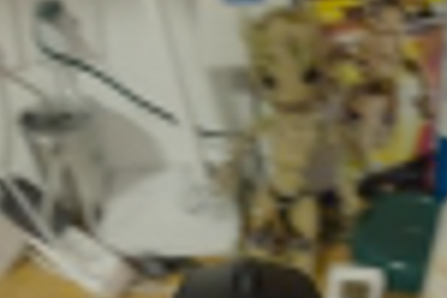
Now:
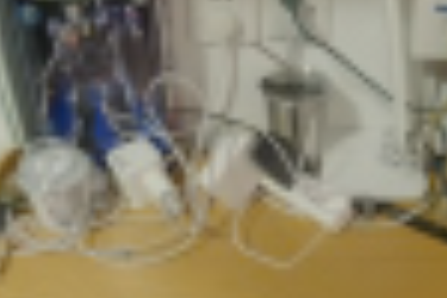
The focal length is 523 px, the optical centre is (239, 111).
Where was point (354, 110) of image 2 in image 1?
[152, 144]
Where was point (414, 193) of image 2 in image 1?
[220, 247]
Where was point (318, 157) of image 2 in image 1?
[98, 206]
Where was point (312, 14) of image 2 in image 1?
[77, 28]
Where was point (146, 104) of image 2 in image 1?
out of view
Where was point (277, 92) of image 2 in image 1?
[37, 127]
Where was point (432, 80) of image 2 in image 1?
[244, 97]
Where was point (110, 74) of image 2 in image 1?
out of view
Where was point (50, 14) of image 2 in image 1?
out of view
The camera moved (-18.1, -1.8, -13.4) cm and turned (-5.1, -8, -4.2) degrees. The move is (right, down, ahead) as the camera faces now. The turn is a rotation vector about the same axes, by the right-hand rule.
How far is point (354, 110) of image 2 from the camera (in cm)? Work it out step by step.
In image 1: (152, 144)
Lens distortion: small
Corrected for the turn = (152, 144) rotated by (5.1, 8, 4.2) degrees = (225, 94)
Disparity in x = 225 - 354 = -129 px
Pixels from centre = 225 - 239 = -14 px
Depth = (focal length * move right - pixels from centre * move ahead) / disparity = (523 * (-18.1) - (-14) * (-13.4)) / (-129) = (-9466.3 - 187.6) / (-129) = -9653.9 / (-129) = 74.8 cm
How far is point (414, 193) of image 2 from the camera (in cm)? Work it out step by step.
In image 1: (220, 247)
Lens distortion: too large to triangulate
Estimated depth ≈ 63.9 cm
